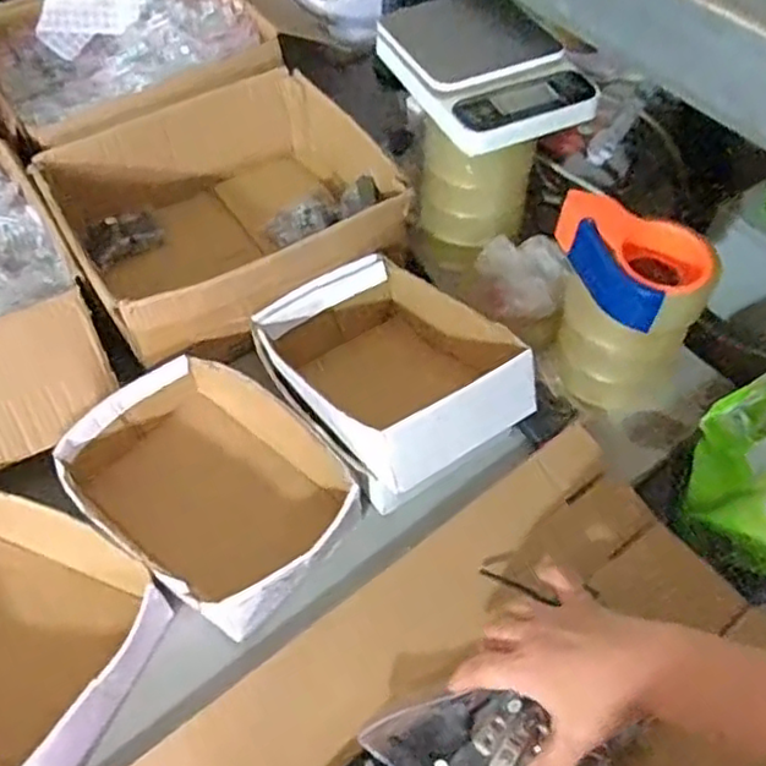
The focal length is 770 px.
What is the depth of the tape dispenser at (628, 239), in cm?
68.7
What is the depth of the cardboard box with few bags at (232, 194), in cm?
85.0
